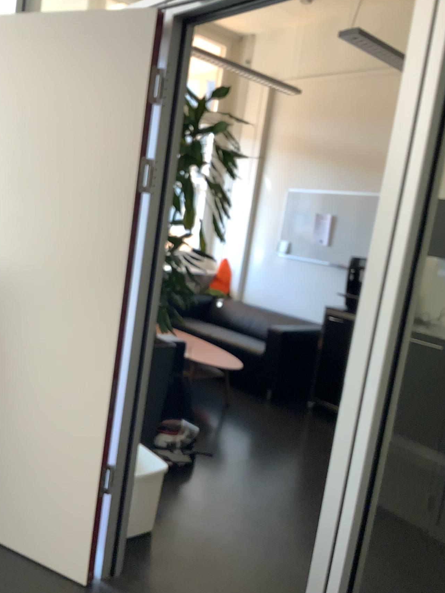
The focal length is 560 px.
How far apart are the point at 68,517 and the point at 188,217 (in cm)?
144

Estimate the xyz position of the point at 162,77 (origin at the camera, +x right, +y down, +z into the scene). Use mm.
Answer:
(-205, -748, 1928)

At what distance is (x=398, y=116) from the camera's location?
1.25 meters

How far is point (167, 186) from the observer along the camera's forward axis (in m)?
2.05

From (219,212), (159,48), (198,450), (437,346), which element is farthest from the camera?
(437,346)

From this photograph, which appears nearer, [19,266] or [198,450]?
[19,266]

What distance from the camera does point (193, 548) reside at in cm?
246

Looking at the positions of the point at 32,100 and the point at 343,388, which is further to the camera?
the point at 32,100

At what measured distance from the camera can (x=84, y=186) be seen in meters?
2.03

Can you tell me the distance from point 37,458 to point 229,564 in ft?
3.07

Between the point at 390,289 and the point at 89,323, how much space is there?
46.2 inches

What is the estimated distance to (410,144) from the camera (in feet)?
3.99

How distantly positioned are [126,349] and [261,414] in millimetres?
2583

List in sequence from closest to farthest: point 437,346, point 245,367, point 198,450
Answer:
point 198,450
point 437,346
point 245,367

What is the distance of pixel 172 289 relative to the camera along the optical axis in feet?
9.58

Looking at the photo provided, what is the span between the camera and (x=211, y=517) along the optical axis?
9.03 ft

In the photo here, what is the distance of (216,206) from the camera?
117 inches

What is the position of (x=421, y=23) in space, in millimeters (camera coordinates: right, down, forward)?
(427, -587, 1221)

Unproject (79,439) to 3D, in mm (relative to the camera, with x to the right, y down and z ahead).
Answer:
(-536, 538, 2087)

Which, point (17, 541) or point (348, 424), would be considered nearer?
point (348, 424)

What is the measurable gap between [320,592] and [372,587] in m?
1.23

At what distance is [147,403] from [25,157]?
148 cm

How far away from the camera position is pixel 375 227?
4.24ft
